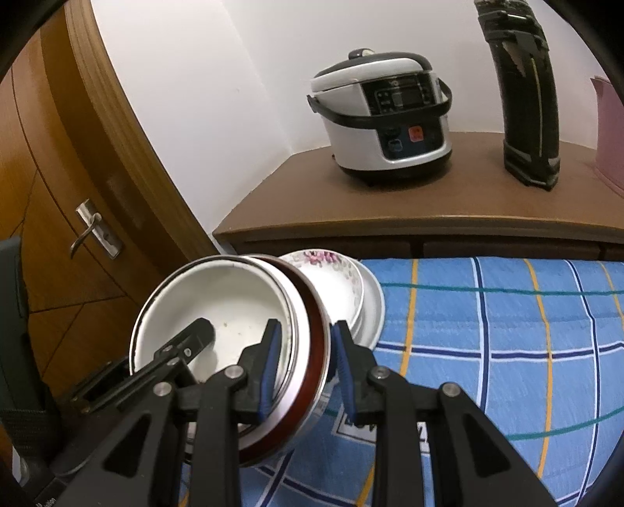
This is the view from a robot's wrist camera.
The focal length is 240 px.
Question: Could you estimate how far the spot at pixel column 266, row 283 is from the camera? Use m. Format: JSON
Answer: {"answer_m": 0.13}

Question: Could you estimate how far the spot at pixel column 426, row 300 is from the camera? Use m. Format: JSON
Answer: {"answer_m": 0.23}

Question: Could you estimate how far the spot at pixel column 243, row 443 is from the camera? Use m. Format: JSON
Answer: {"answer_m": 0.07}

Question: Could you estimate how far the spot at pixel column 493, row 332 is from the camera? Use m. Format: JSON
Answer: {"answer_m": 0.17}

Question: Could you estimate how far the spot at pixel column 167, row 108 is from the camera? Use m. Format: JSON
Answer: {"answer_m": 0.32}

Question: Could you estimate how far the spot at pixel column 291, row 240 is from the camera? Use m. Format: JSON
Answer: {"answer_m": 0.39}

